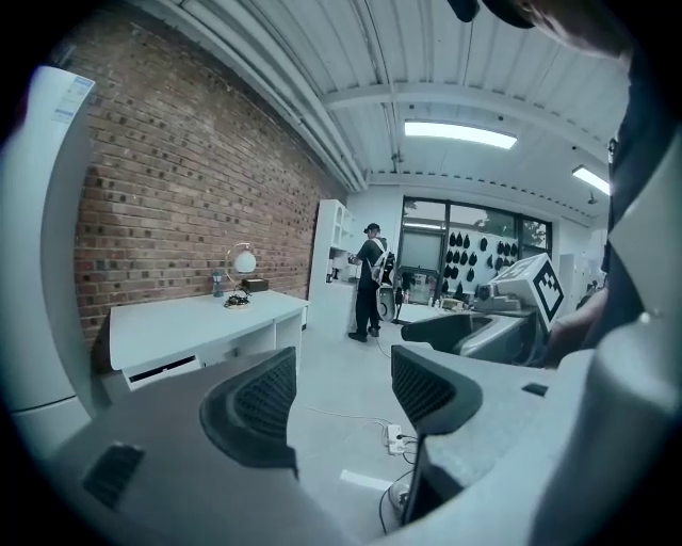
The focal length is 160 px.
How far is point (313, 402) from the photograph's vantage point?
1018 millimetres

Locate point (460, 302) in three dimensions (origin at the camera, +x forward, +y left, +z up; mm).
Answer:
(2616, -2231, -585)

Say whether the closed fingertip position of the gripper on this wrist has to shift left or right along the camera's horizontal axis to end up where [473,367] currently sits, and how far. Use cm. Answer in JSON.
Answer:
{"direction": "right", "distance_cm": 4.5}

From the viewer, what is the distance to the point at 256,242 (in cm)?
135.5

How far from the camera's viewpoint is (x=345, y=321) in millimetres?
2094

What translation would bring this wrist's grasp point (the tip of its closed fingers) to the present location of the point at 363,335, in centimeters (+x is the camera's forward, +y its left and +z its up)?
(201.8, -28.4, -83.4)

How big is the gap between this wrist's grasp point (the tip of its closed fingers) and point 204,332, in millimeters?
785

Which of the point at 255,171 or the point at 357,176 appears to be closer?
the point at 255,171

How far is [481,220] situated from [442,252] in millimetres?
1102

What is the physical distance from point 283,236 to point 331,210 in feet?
2.539

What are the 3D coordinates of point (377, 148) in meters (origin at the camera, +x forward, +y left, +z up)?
(2.107, -0.540, 1.902)

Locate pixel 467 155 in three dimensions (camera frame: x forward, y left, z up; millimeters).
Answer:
(1697, -1828, 1712)

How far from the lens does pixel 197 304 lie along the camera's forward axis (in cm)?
78.5

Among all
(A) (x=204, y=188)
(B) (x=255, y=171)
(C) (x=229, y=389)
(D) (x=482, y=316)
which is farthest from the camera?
(B) (x=255, y=171)

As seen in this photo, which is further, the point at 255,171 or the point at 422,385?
the point at 255,171

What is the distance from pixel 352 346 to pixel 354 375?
0.577 m

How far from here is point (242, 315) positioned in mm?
810

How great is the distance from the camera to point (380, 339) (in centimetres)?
222.1

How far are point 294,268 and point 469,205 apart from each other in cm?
350.0

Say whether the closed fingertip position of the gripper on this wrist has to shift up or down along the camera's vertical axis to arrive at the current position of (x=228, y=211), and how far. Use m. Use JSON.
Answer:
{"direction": "up", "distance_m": 0.513}

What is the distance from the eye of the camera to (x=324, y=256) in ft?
7.018

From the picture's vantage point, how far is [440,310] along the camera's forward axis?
250.8 centimetres

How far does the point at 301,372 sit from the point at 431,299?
8.544 ft

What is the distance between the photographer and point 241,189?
109.2 centimetres

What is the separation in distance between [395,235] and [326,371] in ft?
8.212

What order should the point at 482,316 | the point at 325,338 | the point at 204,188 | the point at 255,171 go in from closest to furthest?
the point at 482,316 < the point at 204,188 < the point at 255,171 < the point at 325,338

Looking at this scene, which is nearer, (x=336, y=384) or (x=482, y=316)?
(x=482, y=316)
